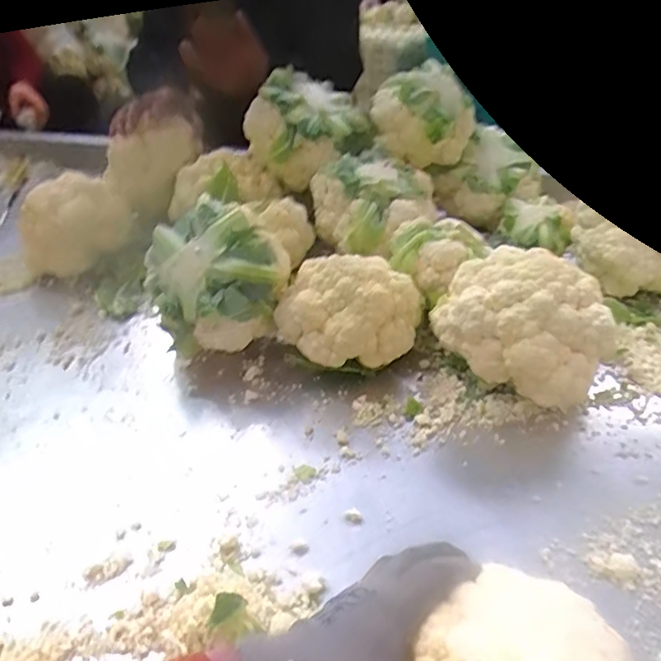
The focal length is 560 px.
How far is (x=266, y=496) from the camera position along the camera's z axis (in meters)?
0.544

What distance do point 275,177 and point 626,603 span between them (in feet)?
2.528

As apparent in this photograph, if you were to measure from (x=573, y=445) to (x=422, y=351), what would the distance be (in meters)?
0.203

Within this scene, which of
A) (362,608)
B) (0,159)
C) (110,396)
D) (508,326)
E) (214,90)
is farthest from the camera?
(0,159)

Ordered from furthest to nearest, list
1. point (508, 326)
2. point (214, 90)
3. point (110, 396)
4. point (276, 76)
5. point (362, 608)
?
point (214, 90) → point (276, 76) → point (110, 396) → point (508, 326) → point (362, 608)

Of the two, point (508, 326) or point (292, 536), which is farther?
point (508, 326)

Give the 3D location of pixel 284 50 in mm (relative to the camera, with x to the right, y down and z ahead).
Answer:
(-105, -647, 1290)

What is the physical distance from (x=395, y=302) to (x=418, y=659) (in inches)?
15.21

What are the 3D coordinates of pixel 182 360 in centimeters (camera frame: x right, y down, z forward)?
(-18.5, 3.8, 69.9)

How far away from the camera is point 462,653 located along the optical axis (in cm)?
31.1

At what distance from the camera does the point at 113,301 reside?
82.5cm

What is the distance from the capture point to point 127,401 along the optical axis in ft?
2.178

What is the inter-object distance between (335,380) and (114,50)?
6.333 ft

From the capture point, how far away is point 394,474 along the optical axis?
56.2 cm

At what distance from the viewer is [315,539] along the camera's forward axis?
0.501 metres

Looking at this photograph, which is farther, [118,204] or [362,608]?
[118,204]

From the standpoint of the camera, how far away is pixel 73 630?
1.414ft

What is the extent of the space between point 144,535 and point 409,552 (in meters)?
0.262

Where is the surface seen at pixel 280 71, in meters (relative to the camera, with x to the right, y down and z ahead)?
(-0.078, -0.407, 0.879)

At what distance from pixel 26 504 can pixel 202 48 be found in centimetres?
74.5

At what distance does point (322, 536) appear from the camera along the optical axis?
0.504 m

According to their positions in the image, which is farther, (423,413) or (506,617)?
(423,413)

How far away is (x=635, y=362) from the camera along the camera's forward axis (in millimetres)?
680
